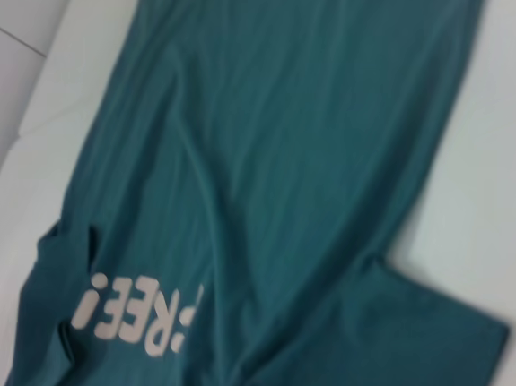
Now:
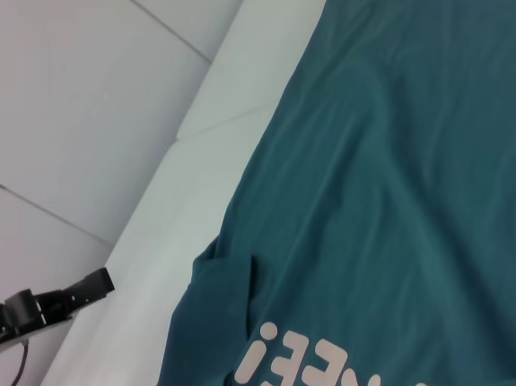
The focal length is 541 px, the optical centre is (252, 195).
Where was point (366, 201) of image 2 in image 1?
[171, 161]
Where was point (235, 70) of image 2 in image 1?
[69, 63]
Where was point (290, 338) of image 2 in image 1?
[118, 283]
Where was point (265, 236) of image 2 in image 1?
[98, 206]
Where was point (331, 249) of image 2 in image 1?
[147, 204]
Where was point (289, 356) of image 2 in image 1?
[117, 297]
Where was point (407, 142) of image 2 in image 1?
[198, 108]
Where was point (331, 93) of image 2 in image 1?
[145, 75]
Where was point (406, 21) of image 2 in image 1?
[197, 7]
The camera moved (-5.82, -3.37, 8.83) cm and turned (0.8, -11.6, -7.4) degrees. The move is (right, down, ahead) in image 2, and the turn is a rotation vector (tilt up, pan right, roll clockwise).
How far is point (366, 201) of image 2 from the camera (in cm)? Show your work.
In image 1: (171, 161)
Lens distortion: small
With the camera's turn undone = (171, 161) rotated by (-0.8, 11.6, 7.4) degrees = (285, 166)
Disparity in x = 285 − 366 = -81 px
Pixels from centre = 285 − 252 = 33 px
Depth = (focal length × move right − pixels from centre × move ahead) ÷ disparity = (541 × (-5.82) − 33 × 8.83) ÷ (-81) = (-3148.62 − 291.39) ÷ (-81) = -3440.01 ÷ (-81) = 42.5 cm
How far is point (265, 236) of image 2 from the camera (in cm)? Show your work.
In image 1: (98, 206)
Lens distortion: small
With the camera's turn undone = (98, 206) rotated by (-0.8, 11.6, 7.4) degrees = (211, 201)
Disparity in x = 211 − 265 = -54 px
Pixels from centre = 211 − 252 = -41 px
Depth = (focal length × move right − pixels from centre × move ahead) ÷ disparity = (541 × (-5.82) − (-41) × 8.83) ÷ (-54) = (-3148.62 − (-362.03)) ÷ (-54) = -2786.59 ÷ (-54) = 51.6 cm
